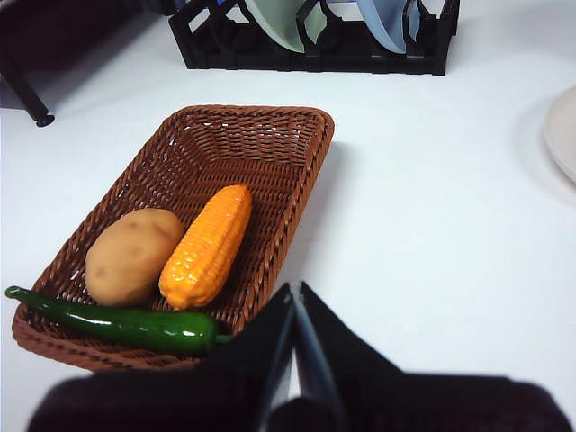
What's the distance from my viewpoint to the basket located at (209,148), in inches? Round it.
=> 19 inches
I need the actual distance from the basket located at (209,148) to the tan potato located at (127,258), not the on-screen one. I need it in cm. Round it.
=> 19 centimeters
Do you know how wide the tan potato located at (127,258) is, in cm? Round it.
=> 6 centimeters
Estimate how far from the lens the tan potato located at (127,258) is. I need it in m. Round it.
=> 0.32 meters
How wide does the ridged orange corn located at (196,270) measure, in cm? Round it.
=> 4 centimeters
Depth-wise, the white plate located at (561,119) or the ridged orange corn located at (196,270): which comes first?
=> the ridged orange corn
